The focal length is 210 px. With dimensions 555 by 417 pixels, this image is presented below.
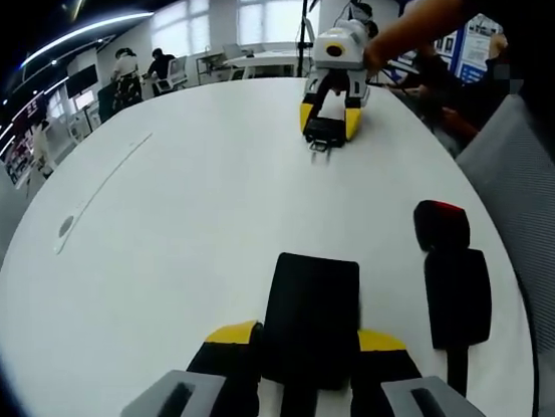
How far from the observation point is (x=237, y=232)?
181 mm

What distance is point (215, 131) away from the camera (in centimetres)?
33.9

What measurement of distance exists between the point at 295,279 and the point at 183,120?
44.6 cm

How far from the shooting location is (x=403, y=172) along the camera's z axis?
230 millimetres

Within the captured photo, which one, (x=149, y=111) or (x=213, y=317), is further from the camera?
(x=149, y=111)

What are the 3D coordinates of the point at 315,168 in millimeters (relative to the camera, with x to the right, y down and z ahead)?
(43, -47, 239)

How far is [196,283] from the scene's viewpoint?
0.488 ft

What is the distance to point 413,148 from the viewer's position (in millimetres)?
275

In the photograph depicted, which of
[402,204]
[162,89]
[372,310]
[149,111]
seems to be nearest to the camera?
[372,310]

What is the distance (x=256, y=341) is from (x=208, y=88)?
772 millimetres

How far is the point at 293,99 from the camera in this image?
0.436 meters

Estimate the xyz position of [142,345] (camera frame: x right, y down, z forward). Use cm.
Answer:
(-10.8, 9.8, 11.2)

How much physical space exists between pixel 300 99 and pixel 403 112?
24.5 centimetres

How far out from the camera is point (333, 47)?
23.3 centimetres

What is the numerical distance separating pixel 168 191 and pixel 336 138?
22.0 centimetres

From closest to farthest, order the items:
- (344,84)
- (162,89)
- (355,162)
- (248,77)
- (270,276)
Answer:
(270,276), (355,162), (344,84), (248,77), (162,89)

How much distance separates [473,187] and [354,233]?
0.245 m

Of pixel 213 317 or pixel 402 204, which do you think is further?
pixel 402 204

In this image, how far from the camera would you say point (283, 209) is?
0.643 ft

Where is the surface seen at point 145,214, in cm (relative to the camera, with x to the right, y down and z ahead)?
(-15.2, 0.3, 20.9)

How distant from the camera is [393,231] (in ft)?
0.552

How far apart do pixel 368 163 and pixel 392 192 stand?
0.056 metres

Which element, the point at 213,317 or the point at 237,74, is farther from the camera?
the point at 237,74
